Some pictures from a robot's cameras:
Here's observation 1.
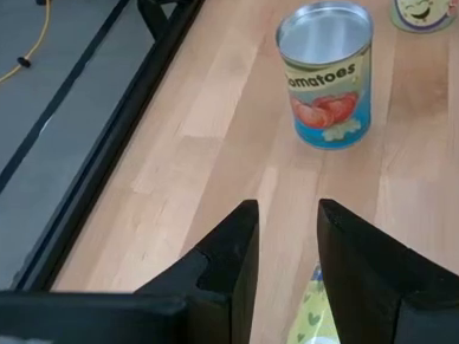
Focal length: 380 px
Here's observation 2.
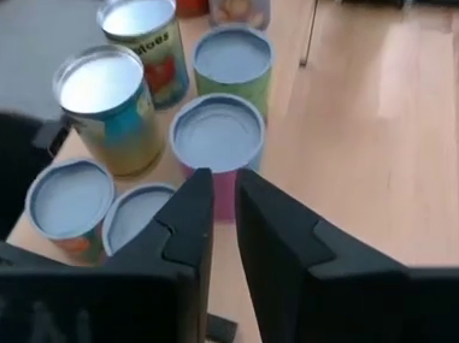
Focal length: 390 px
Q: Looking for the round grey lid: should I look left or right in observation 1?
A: right
